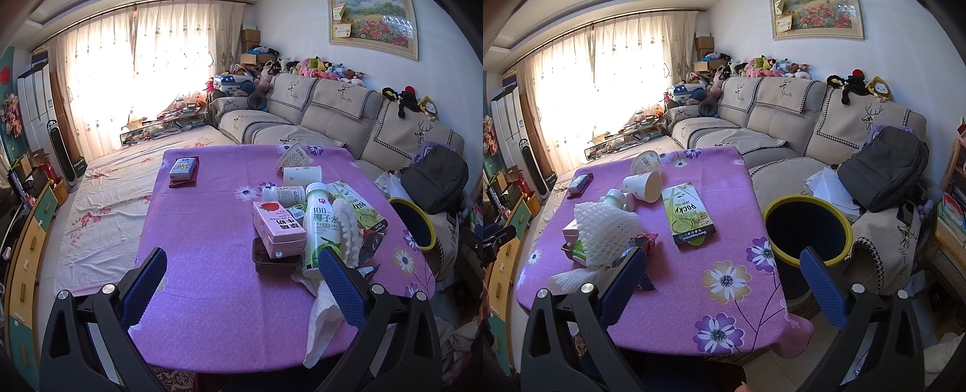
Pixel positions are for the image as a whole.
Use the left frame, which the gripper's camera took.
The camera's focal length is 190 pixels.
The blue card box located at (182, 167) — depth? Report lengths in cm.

45.6 cm

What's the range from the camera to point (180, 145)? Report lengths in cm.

196.5 cm

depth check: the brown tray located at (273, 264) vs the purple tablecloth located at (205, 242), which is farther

The purple tablecloth

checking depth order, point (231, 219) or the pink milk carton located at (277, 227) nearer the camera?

The pink milk carton located at (277, 227)

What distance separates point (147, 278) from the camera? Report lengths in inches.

3.2 in

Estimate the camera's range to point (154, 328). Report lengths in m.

0.189 m

